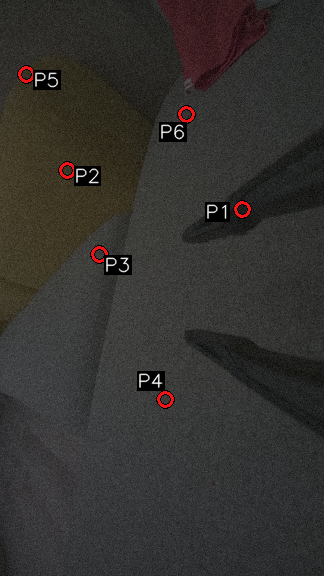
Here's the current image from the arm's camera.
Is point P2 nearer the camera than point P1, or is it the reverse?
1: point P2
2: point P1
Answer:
2
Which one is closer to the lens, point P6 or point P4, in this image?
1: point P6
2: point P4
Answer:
2
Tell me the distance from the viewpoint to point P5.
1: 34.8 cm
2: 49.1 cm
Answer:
2
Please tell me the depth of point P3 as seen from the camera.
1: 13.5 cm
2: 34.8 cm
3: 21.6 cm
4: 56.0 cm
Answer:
4
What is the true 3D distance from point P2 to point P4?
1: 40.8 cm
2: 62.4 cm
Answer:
2
